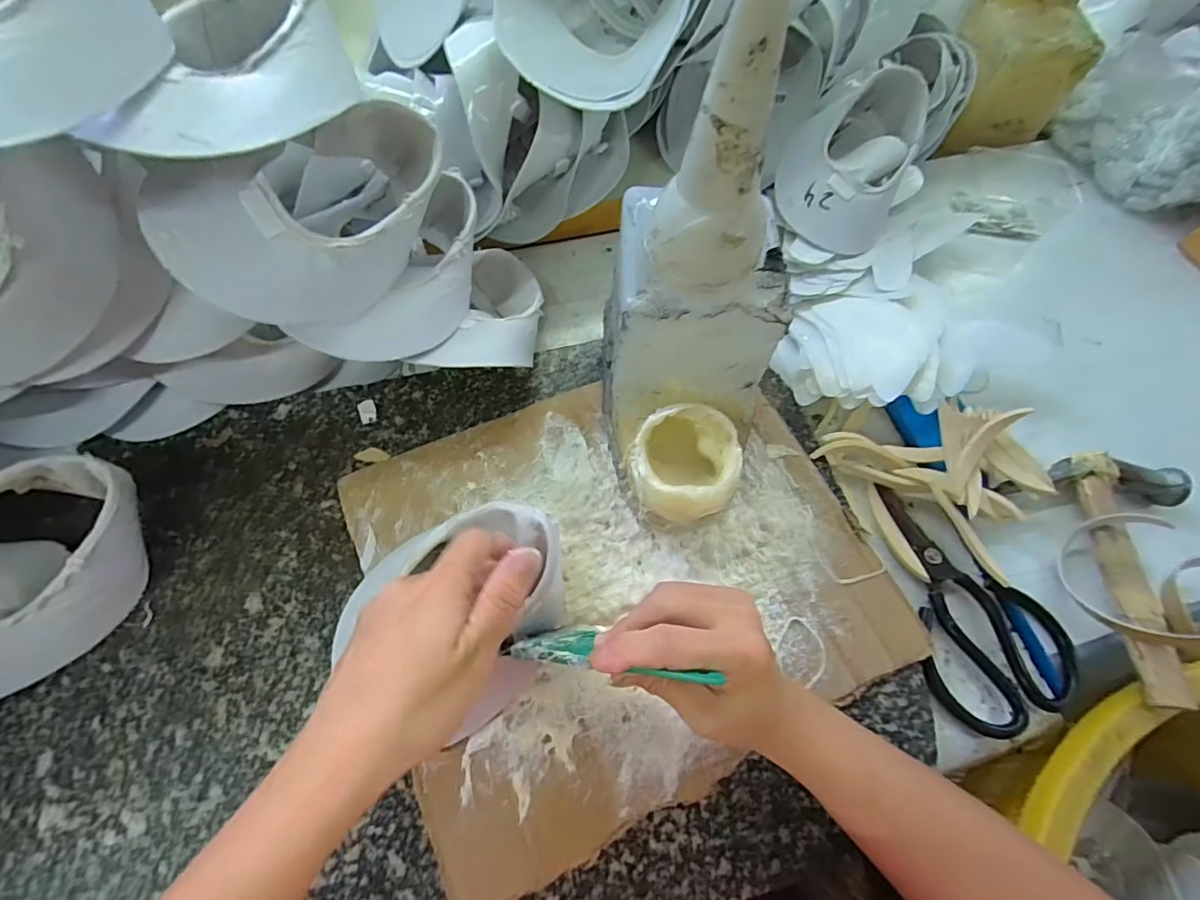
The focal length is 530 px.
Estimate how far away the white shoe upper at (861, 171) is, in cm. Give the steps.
Endpoints: (890, 65), (815, 247)
Real size ≈ 17.4 cm
Size in the image = √((890 - 815)² + (247 - 65)²) = 197 px
Distance from the camera = focal length · real size / size in the image = 530 · 17.4 / 197 = 46.8 cm
